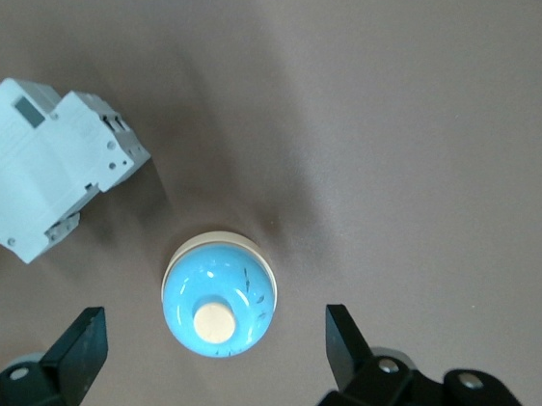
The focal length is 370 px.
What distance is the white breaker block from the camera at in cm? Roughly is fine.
about 17 centimetres
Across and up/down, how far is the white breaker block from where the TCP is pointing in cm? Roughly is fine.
8 centimetres to the left, then 7 centimetres up
